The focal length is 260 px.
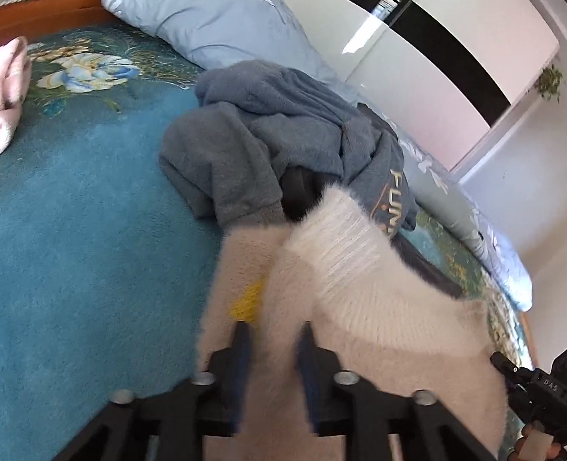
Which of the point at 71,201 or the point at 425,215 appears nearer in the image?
the point at 71,201

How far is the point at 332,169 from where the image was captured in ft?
0.701

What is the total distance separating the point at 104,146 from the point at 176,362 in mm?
214

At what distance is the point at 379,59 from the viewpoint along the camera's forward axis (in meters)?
1.329

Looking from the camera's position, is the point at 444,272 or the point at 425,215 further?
the point at 425,215

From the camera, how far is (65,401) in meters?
0.079

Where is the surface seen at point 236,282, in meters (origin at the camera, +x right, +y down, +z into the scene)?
(-0.026, 0.029, 0.144)

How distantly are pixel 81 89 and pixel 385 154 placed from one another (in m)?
0.411

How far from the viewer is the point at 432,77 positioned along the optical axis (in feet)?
4.335

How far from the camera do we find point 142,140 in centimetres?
24.1

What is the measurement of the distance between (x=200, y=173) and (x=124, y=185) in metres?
0.069

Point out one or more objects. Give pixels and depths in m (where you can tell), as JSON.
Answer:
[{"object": "fuzzy cream sweater", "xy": [362, 292]}, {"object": "light blue floral pillow", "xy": [208, 14]}, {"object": "blue floral bedspread", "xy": [57, 246], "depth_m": 0.130}]

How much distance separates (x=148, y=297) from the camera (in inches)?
5.76

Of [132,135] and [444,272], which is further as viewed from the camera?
[444,272]

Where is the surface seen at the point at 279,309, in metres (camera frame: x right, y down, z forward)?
(-0.002, 0.038, 0.123)

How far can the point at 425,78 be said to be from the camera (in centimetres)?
134.1

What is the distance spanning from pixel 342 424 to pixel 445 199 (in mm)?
717

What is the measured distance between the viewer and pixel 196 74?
1.464 ft
